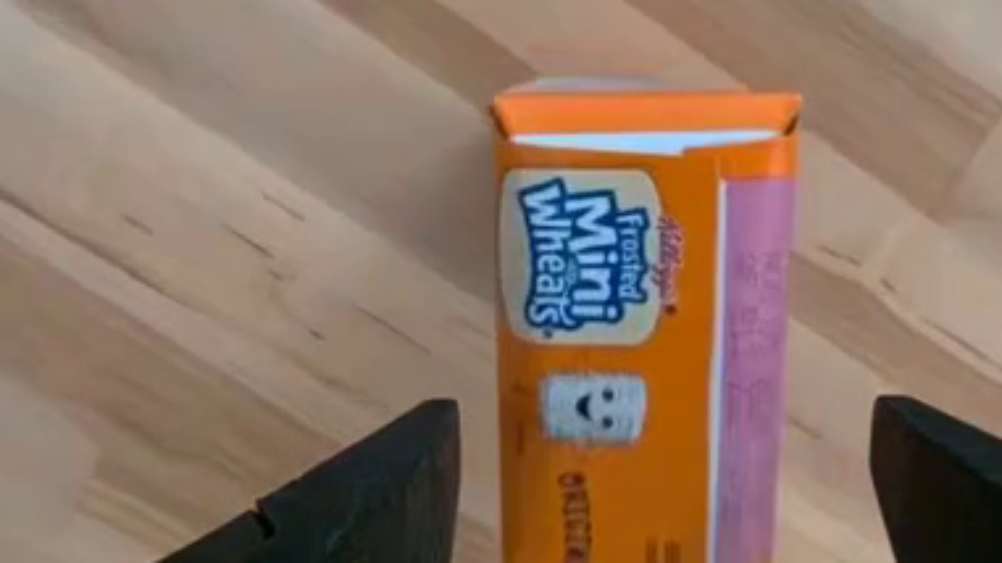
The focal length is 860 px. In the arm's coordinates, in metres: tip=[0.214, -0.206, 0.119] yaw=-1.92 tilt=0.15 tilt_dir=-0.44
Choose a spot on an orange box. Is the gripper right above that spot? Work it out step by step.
Orange box: at (640, 348)
Spot straight below the gripper: (674, 417)
Offset right in the picture ≈ -0.004 m
Offset up in the picture ≈ 0.009 m
Picture right, in the arm's axes = (cos(yaw), sin(yaw)) = (cos(-1.92), sin(-1.92)) = (-0.342, -0.940)
Picture up, in the arm's axes = (-sin(yaw), cos(yaw)) = (0.940, -0.342)
Move = offset right × picture right + offset up × picture up = -0.004 × (-0.342, -0.940) + 0.009 × (0.940, -0.342) = (0.010, 0.001) m
New position = tip + move = (0.214, -0.206) + (0.010, 0.001) = (0.224, -0.205) m
Length of the move = √(0.010² + 0.001²) = 0.010 m
Lined up (within 0.02 m)? 0.010 < 0.02, so yes
